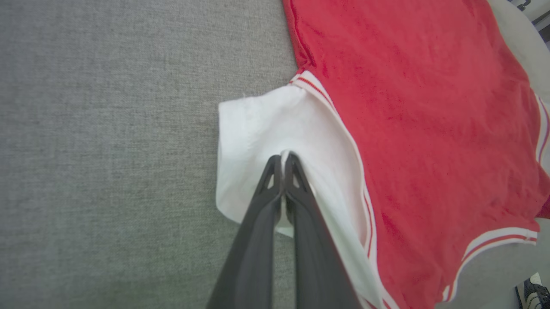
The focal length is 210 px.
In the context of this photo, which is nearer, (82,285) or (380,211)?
(82,285)

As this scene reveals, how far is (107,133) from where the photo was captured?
0.103 m

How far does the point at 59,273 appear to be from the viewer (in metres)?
0.088

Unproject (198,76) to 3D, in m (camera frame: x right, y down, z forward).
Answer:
(-0.045, -0.043, 0.123)

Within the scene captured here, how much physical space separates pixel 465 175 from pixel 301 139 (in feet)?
0.536

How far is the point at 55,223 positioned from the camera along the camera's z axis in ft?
0.296

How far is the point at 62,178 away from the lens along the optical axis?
94 millimetres

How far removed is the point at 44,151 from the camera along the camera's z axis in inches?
3.67

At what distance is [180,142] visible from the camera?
114 millimetres

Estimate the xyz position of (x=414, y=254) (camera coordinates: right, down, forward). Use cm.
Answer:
(9.9, 7.6, 14.5)

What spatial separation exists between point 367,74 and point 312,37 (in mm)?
50

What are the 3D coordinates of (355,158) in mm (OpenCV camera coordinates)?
(54, 7, 139)

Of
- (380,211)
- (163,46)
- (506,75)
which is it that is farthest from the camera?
(506,75)

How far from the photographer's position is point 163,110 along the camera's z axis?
11.4 cm

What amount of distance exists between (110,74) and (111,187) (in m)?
0.060

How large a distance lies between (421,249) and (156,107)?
0.198 meters

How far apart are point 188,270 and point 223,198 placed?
41mm

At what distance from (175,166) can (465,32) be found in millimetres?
325

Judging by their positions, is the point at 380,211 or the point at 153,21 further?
the point at 380,211

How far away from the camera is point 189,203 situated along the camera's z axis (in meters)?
0.110

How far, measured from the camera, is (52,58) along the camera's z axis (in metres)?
0.101

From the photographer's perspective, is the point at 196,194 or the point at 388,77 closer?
the point at 196,194

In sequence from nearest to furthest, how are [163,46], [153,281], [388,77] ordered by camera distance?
[153,281], [163,46], [388,77]
